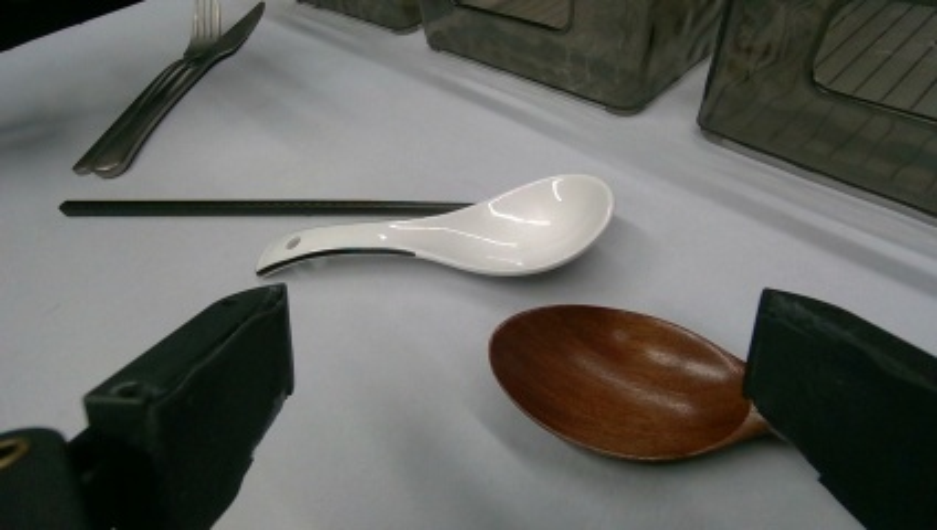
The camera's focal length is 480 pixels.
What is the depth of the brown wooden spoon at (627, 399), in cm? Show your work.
Real size ≈ 3.9 cm
Edge pixels: (616, 456), (644, 315)
Size in pixels = √((644 - 616)² + (456 - 315)²) = 144 px
Depth = focal length · real size / size in pixels = 480 · 3.9 / 144 = 13.0 cm
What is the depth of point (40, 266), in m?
0.214
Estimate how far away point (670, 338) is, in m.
0.127
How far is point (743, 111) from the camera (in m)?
0.179
